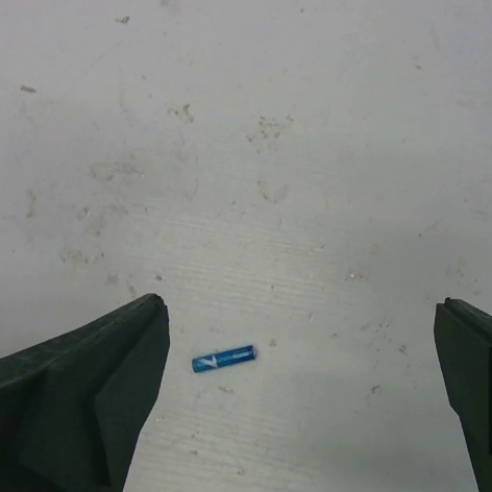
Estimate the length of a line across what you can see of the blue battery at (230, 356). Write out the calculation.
True size ≈ 4.4 cm
Edge pixels: (191, 366), (254, 351)
Apparent size = √((254 - 191)² + (366 - 351)²) = 65 px
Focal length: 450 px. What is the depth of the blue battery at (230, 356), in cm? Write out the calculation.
Distance from the camera = focal length × true size / apparent size = 450 × 4.4 / 65 = 30.5 cm
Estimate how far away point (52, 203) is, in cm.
33.4
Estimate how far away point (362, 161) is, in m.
0.340
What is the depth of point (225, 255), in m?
0.327
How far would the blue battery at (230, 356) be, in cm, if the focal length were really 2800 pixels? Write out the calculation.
Distance from the camera = focal length × true size / apparent size = 2800 × 4.4 / 65 = 189.5 cm
